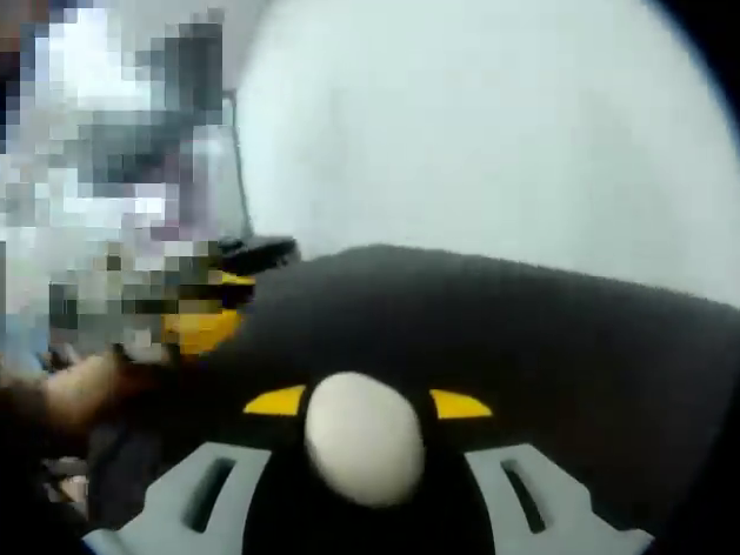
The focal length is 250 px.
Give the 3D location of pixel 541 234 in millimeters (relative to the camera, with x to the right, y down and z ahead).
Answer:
(309, -77, 366)

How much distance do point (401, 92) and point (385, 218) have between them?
345 millimetres

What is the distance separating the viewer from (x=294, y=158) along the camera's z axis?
0.95 meters

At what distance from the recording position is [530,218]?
37.4 cm

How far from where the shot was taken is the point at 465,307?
28.5 cm

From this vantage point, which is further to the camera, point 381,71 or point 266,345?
point 381,71

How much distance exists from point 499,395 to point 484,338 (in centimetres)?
7.9

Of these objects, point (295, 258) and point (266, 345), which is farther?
point (295, 258)

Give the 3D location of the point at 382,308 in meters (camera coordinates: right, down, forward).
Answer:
(0.017, 0.040, 0.319)

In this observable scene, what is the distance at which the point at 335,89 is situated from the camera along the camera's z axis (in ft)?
2.02

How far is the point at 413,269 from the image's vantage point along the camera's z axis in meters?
0.46

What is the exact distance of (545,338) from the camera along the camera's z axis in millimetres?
191

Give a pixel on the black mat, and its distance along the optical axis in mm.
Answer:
[498, 323], 236 mm

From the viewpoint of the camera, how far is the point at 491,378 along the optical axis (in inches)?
6.52

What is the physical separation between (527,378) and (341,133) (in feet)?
2.52

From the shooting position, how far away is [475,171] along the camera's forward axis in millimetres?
425

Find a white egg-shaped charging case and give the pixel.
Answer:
(362,438)

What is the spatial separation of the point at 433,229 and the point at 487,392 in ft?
1.51

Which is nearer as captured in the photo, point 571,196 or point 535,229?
point 571,196
